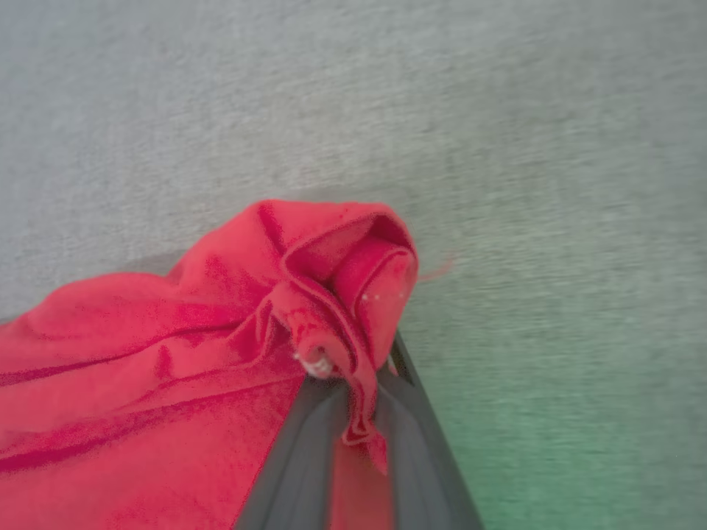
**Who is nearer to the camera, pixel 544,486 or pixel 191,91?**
pixel 544,486

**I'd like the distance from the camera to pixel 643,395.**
about 94 mm

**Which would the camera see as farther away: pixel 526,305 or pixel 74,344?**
pixel 74,344

